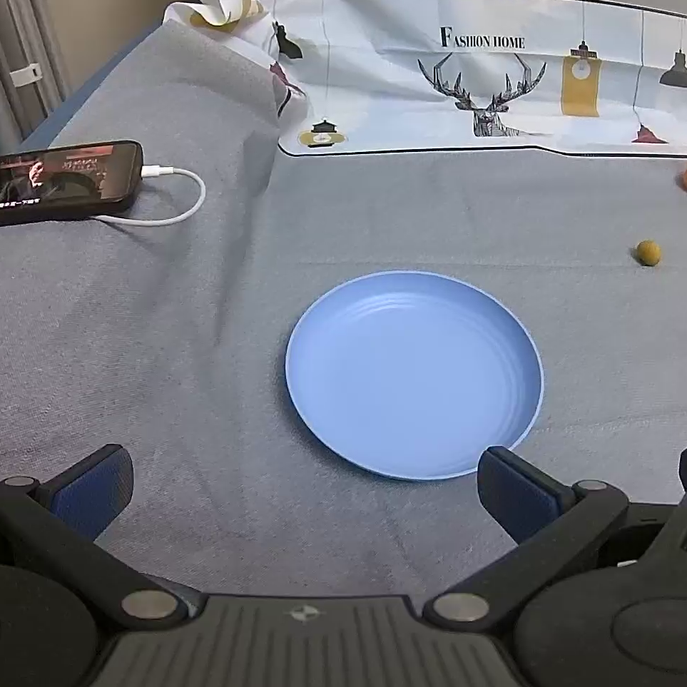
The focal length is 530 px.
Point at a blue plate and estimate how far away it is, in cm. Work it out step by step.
Position in the image: (409, 372)
Endpoints: (286, 375), (543, 375)
Size in the image = 543 - 286 = 257 px
True size ≈ 20.0 cm
Depth = focal length × true size / size in the image = 530 × 20.0 / 257 = 41.2 cm
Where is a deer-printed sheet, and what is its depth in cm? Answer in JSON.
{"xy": [381, 72], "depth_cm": 68.8}
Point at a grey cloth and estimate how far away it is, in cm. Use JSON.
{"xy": [52, 342], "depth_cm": 26.9}
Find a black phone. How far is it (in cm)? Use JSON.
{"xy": [75, 181], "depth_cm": 33.3}
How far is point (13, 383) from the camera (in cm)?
24.7
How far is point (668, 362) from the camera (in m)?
0.41
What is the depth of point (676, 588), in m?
0.05
